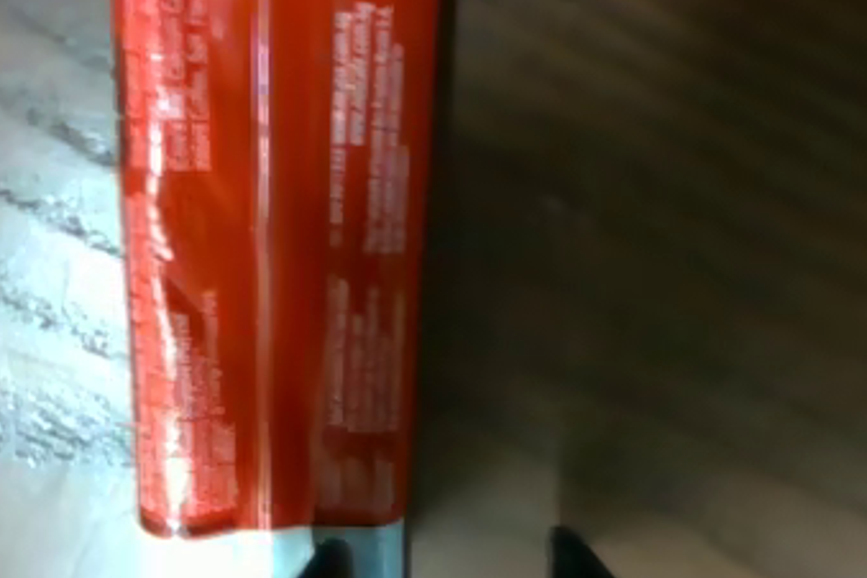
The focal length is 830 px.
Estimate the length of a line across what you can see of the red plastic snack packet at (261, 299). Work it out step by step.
Real size ≈ 3.0 cm
Opposite edges: (131, 299), (415, 299)
Size in pixels = 415 - 131 = 284 px
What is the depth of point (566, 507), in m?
0.102
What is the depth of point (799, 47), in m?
0.083
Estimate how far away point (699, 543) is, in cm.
10.4
